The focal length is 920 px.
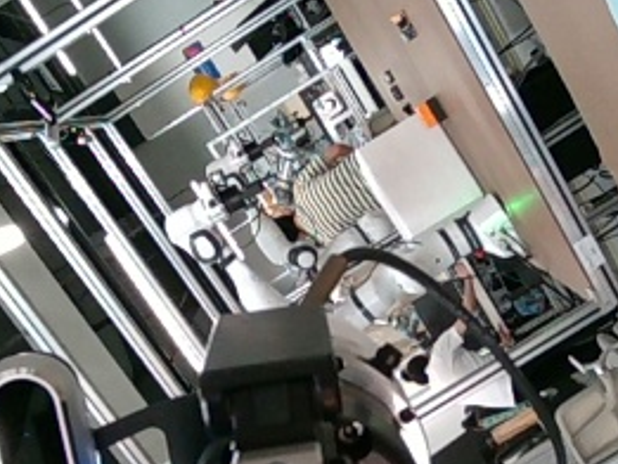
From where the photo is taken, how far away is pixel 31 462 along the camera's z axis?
298 millimetres

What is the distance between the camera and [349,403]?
31.5cm

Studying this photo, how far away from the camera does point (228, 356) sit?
0.932ft

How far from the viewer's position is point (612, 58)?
3.955 feet
